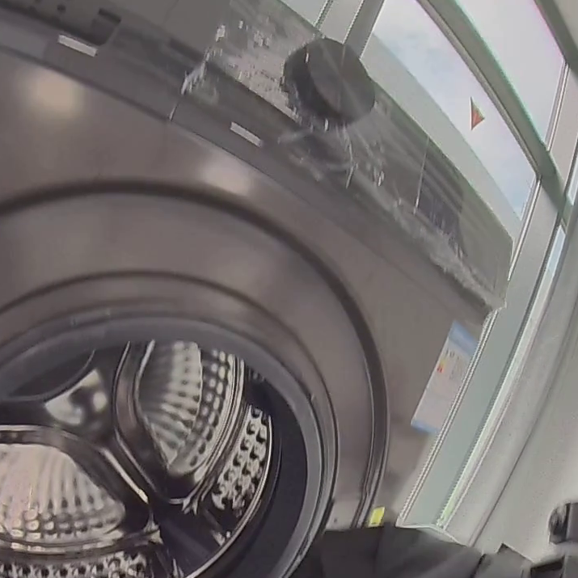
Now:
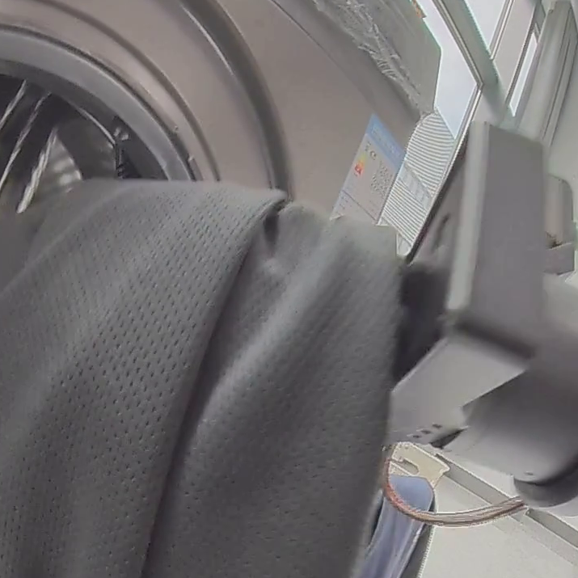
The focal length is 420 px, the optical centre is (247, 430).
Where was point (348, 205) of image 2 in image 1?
[430, 399]
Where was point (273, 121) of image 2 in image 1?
[375, 352]
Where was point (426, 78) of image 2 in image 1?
[499, 275]
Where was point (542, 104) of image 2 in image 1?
out of view
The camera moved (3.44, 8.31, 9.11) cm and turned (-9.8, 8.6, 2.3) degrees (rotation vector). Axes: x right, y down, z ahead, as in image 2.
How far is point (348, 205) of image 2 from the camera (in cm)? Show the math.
In image 1: (430, 399)
Lens distortion: too large to triangulate
Depth by eye ≈ 32.6 cm
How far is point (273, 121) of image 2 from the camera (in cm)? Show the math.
In image 1: (375, 352)
Lens distortion: too large to triangulate
Depth by eye ≈ 24.6 cm
